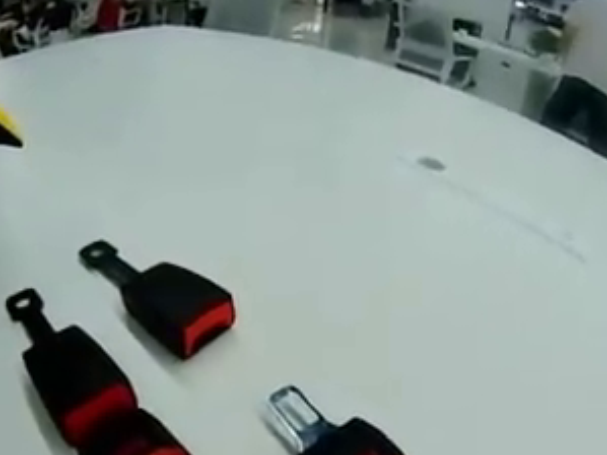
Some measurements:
### How much distance separates the camera from point (208, 447), in cm? Tell me briefly.
It's roughly 21.6 centimetres from the lens.

### I need the actual distance from point (11, 445) to point (437, 175), not the on-screen one. In cm, please. Tell me briefly.
About 58.3 centimetres.

### point (145, 200) or point (11, 445) nearer to camera
Tell me briefly.
It looks like point (11, 445) is nearer.

### Between point (145, 200) and point (309, 120), what's the distance, in cm? Tell me briefly.
Roughly 32.7 centimetres.

### Give the depth of point (197, 326) relative to the camera. In cm, please. Tell me briefly.
The camera is 26.4 centimetres from point (197, 326).

### Is point (437, 175) located more distant from the camera compared to point (402, 405)?
yes

